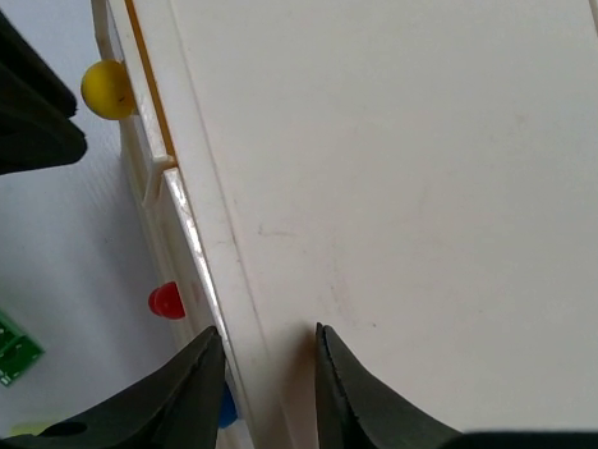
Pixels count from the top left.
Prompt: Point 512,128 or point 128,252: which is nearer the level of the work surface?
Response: point 128,252

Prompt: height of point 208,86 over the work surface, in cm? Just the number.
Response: 23.7

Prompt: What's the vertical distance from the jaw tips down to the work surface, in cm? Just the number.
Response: 22.8

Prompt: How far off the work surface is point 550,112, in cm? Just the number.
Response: 23.7

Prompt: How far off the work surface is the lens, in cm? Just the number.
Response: 37.3

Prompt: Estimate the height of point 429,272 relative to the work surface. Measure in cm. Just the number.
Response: 23.7

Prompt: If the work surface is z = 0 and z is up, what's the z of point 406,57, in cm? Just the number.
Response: 23.7

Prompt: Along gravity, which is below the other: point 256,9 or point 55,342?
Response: point 55,342

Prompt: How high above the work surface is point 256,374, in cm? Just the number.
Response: 23.8

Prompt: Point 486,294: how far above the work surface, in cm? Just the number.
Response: 23.7

